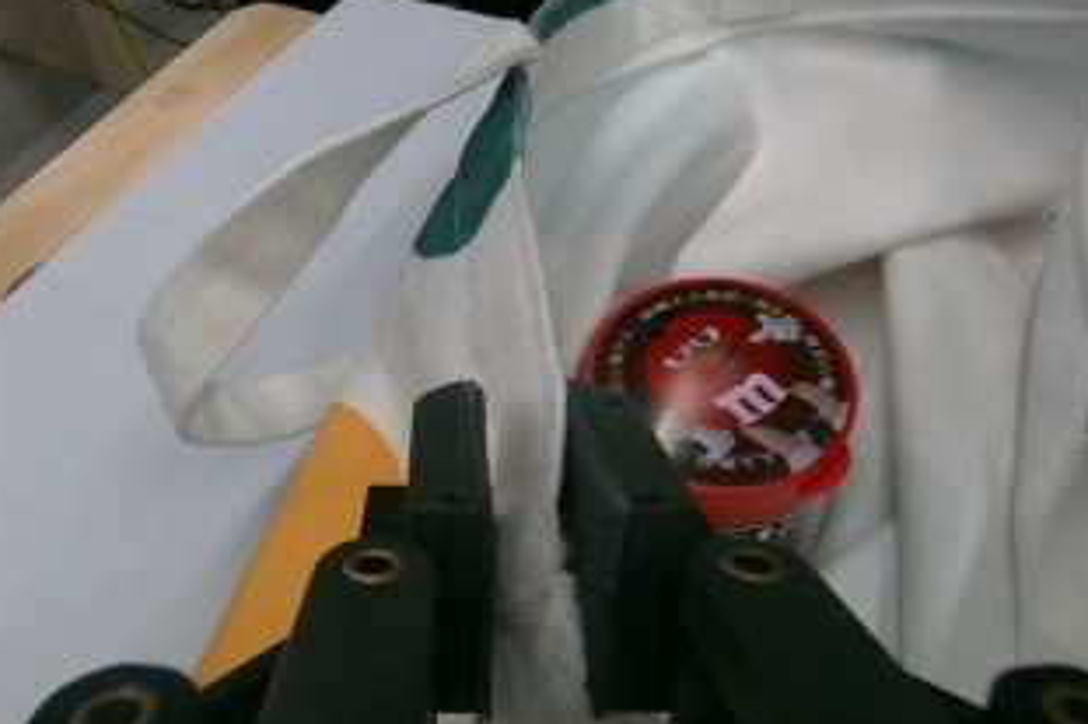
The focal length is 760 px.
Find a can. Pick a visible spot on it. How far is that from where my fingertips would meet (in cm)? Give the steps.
Where the fingertips would meet: pixel (506, 452), depth ≈ 11.4 cm
Can: pixel (715, 351), depth ≈ 18.5 cm
Forward = object depth − fingertip depth = 18.5 − 11.4 = 7.1 cm
Right of the fingertips ≈ 5.7 cm
Down from the fingertips ≈ -2.0 cm
Total distance = √(forward² + right² + down²) = √(7.1² + 5.7² + (-2.0)²) = 9.3 cm
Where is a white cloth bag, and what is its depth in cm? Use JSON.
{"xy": [876, 148], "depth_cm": 24.5}
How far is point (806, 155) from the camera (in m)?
0.248
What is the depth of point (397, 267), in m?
0.321
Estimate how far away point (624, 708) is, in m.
0.082
